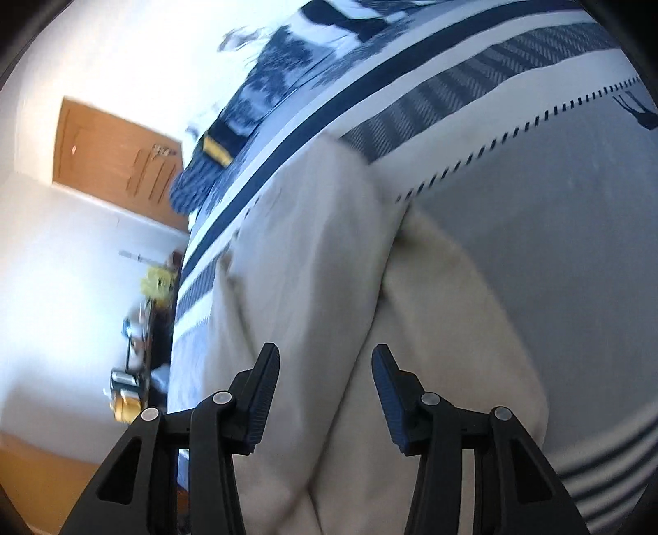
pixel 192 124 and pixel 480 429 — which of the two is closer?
pixel 480 429

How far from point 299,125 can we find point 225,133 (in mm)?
457

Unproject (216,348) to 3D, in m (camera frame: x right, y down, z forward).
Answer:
(-0.160, 0.094, 0.341)

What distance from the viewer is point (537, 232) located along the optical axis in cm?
12.3

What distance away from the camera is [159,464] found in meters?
0.047

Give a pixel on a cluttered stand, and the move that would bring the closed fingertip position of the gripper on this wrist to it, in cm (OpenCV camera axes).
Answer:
[140,354], offset (-117.1, 40.9, 112.1)

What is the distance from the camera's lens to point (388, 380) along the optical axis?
3.62 inches

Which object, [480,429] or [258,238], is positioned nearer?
[480,429]

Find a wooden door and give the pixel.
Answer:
(115, 152)

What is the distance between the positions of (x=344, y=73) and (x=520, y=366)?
1.945ft

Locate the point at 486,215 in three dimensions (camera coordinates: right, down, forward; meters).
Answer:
(0.118, -0.051, 0.154)

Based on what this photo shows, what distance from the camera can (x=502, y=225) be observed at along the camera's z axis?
0.143m

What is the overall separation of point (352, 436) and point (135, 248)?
2.569 metres

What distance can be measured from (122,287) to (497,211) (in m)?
2.405

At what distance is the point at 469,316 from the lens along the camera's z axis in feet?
0.485

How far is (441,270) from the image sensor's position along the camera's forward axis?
17.2 centimetres

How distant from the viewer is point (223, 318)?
0.358 meters

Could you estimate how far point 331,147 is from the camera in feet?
0.967

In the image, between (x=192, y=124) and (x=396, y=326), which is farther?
(x=192, y=124)
